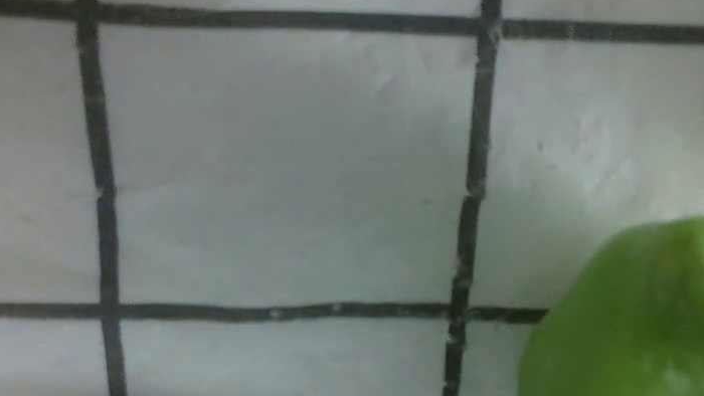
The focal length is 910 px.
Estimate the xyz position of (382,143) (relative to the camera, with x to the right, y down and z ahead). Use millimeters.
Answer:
(4, -7, 119)

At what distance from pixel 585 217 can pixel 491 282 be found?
0.052ft

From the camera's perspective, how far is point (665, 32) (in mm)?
116

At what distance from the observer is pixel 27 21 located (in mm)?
111

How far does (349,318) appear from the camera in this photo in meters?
0.13

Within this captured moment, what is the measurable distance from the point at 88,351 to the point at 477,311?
0.06 metres

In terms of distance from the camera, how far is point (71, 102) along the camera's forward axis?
0.12 metres

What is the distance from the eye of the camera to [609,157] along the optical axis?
12.2 centimetres

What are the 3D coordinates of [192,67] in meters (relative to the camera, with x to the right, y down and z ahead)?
(-0.020, -0.016, 0.114)

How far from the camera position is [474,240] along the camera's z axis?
0.12 meters

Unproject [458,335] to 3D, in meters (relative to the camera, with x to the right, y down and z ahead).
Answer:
(0.015, 0.020, 0.130)

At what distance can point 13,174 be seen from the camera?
11.8cm

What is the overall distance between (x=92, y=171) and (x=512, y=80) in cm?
5.5

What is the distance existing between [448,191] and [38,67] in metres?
0.05

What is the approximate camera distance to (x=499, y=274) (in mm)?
127

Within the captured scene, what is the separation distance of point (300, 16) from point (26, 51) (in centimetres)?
3.3

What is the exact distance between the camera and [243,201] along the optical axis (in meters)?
0.12
